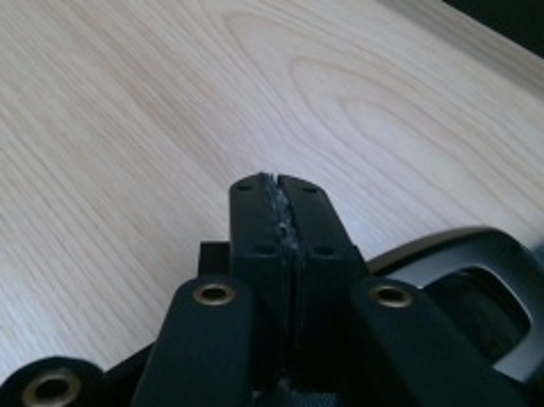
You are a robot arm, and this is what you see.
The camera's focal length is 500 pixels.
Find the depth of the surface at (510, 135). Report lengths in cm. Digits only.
14.3
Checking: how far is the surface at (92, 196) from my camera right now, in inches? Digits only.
5.0
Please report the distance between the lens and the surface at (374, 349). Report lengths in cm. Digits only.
6.4
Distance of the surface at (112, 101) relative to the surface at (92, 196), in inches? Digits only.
1.3
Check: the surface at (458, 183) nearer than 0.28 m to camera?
yes
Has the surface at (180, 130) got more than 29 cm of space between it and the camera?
no
